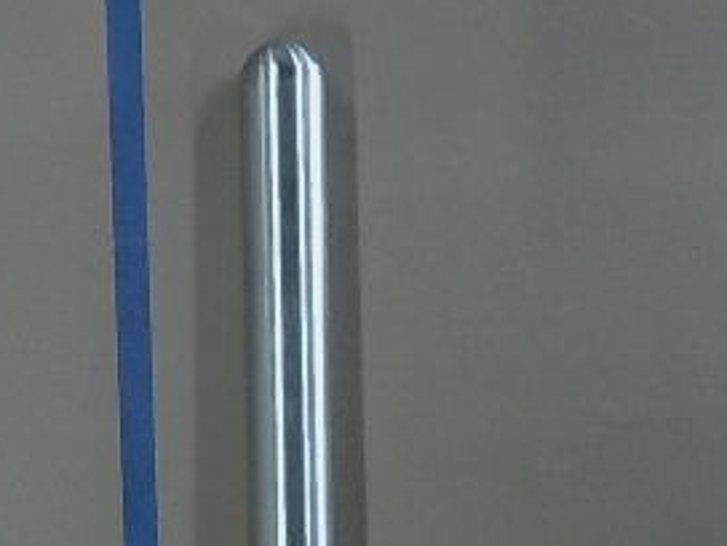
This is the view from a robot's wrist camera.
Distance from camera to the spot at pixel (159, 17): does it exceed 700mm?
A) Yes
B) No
B
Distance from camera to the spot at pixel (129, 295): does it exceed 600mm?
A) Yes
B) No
B
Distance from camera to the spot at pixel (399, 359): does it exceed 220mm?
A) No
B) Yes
B
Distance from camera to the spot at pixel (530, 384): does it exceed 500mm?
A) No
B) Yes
A
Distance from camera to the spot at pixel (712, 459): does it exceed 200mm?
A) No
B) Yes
B
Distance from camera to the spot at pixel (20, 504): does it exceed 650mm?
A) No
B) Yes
A
